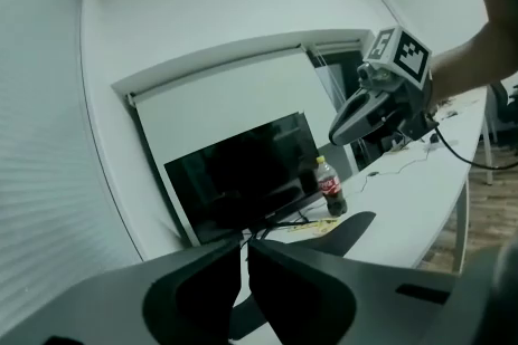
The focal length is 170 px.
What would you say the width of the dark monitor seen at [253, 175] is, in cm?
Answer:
It measures about 36.9 cm.
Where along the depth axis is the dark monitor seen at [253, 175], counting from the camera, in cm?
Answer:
That's 67.7 cm.
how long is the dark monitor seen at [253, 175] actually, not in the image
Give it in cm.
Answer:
Roughly 61.2 cm.
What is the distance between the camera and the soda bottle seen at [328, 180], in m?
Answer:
Approximately 0.619 m.
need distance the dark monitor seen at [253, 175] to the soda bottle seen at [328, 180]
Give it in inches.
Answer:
Best guess: 11.7 in.
